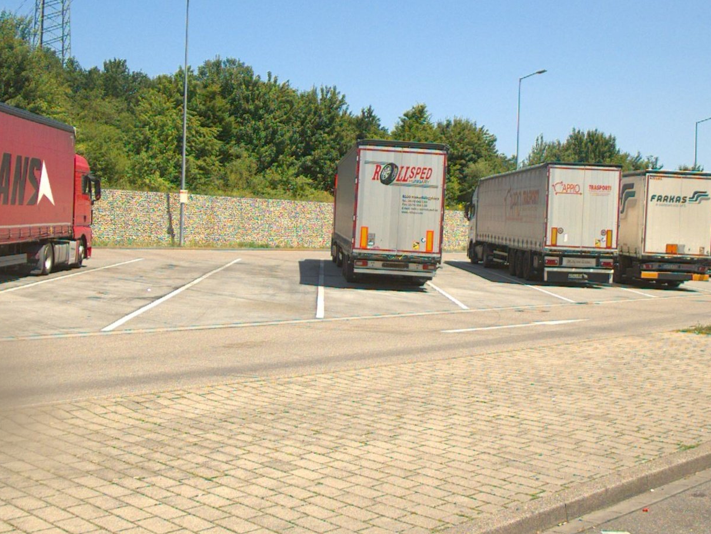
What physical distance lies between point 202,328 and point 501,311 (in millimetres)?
7807

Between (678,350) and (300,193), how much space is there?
46158mm

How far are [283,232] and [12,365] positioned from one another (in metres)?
42.9

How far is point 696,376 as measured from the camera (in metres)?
10.4

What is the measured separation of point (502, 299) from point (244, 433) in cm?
1900

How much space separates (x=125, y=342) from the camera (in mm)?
13678

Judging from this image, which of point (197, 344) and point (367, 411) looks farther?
point (197, 344)

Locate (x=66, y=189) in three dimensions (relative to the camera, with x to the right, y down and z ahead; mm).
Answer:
(-8302, -2115, 27159)

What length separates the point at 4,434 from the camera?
6.52 meters

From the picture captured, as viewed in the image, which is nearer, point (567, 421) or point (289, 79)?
point (567, 421)

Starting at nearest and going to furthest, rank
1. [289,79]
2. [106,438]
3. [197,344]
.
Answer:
[106,438], [197,344], [289,79]

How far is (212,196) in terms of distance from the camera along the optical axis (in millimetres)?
50306

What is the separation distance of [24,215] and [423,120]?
163 ft

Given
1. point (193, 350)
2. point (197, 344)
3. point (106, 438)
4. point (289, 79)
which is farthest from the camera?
point (289, 79)

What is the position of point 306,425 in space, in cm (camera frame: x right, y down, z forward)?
(-37, 113, 715)

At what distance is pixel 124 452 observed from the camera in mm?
6210

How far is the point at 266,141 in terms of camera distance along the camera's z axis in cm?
5776

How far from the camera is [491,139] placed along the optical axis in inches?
2903

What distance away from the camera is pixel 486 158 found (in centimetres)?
7295

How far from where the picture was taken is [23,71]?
45.1 m

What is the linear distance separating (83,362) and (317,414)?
15.5 ft

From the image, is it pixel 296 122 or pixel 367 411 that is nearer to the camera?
pixel 367 411

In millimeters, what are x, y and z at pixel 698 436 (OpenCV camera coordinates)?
(2629, 1236, 7355)
